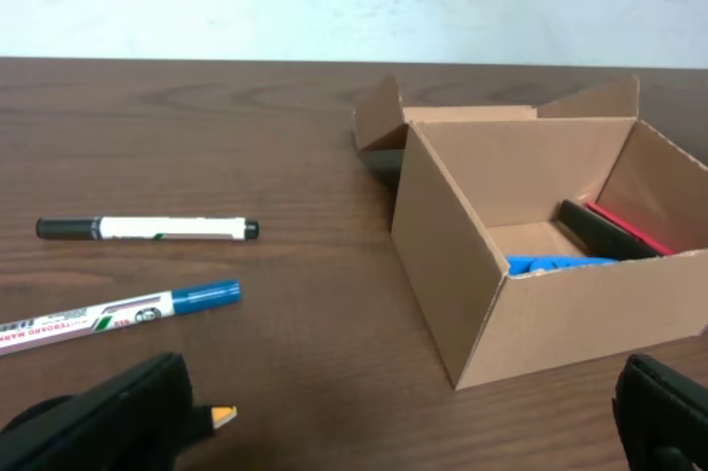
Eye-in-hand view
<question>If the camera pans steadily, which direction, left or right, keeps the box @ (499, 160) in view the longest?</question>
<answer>Right</answer>
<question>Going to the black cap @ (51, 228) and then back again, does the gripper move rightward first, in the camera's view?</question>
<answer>No</answer>
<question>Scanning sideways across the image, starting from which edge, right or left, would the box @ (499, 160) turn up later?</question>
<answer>Left</answer>
